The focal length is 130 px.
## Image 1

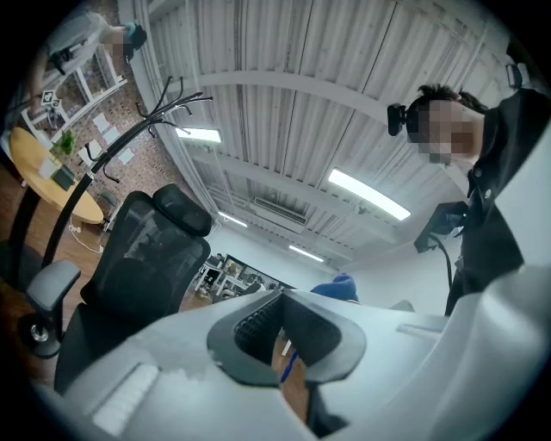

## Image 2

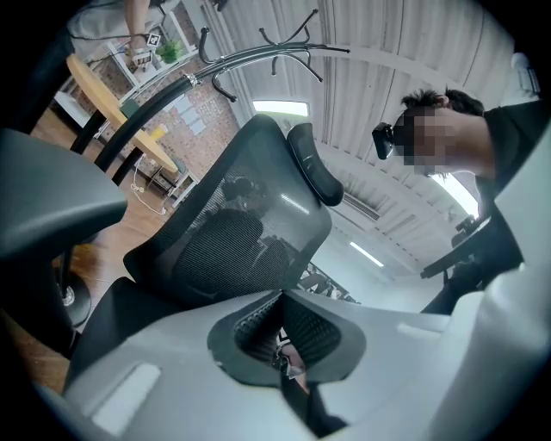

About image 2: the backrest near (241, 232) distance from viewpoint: 0.29 m
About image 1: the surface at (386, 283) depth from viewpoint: 1.90 m
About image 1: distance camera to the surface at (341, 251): 3.41 m
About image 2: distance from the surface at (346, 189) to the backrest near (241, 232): 2.99 m
